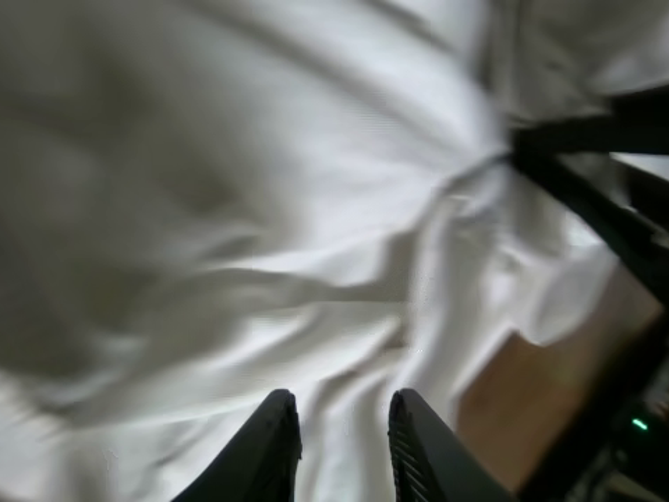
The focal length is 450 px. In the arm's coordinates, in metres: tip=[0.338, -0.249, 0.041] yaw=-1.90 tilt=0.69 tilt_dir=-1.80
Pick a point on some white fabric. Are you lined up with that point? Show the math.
White fabric: pixel (222, 218)
Going straight down, the gripper lands at: (241, 325)
Error right in the picture ≈ -0.002 m
Error up in the picture ≈ 0.032 m
Picture right, in the arm's axes = (cos(yaw), sin(yaw)) = (cos(-1.90), sin(-1.90)) = (-0.323, -0.946)
Picture up, in the arm's axes = (-sin(yaw), cos(yaw)) = (0.946, -0.323)
Move = error right × picture right + error up × picture up = -0.002 × (-0.323, -0.946) + 0.032 × (0.946, -0.323) = (0.031, -0.008) m
New position = tip + move = (0.338, -0.249) + (0.031, -0.008) = (0.369, -0.257) m
Distance to move = √(0.031² + (-0.008)²) = 0.032 m
Lined up (within 0.02 m)? 0.032 ≥ 0.02, so no
